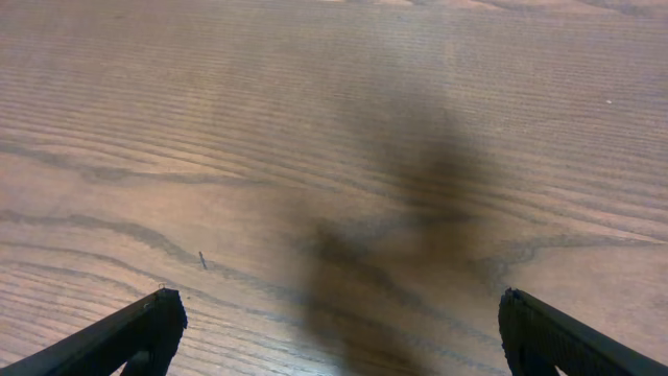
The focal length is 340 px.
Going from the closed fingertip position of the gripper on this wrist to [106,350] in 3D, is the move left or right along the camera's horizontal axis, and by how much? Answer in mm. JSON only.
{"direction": "left", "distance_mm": 45}

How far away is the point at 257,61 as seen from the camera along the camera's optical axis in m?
0.290

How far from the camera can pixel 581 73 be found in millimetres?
246

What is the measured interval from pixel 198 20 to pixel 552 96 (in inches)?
12.22

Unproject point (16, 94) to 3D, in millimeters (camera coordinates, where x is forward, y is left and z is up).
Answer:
(313, 298, 88)

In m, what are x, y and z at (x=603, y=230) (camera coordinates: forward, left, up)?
(0.206, -0.164, -0.025)

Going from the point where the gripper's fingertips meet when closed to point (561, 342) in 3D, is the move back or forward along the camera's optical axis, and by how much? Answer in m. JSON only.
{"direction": "back", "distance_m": 0.026}

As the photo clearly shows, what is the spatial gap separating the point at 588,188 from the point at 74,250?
35.9cm

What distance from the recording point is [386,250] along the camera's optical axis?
0.219 m

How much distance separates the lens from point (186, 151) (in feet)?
0.870

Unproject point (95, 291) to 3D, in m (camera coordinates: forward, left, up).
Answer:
(0.234, 0.168, -0.072)

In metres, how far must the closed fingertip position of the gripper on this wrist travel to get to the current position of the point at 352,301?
0.121

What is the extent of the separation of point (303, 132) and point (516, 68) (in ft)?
0.553

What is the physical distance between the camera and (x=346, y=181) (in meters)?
0.239

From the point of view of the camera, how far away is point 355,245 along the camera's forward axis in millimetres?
222

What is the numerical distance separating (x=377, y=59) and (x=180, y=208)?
0.192 meters

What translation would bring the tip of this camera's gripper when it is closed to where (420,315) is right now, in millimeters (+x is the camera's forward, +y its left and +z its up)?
(107, -51, -42)

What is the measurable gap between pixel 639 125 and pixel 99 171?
1.305 feet

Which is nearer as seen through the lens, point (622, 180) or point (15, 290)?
point (622, 180)

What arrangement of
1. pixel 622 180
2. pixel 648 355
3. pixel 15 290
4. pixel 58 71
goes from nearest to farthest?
1. pixel 648 355
2. pixel 622 180
3. pixel 15 290
4. pixel 58 71

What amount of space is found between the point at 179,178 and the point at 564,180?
0.272 meters

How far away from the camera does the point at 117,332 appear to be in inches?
2.73

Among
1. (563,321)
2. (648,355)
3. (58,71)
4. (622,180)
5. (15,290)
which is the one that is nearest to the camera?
(563,321)

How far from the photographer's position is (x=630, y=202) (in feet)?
0.689

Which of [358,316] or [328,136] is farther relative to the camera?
[328,136]

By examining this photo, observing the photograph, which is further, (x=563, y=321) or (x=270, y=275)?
(x=270, y=275)

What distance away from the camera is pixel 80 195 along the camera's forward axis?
0.864 feet
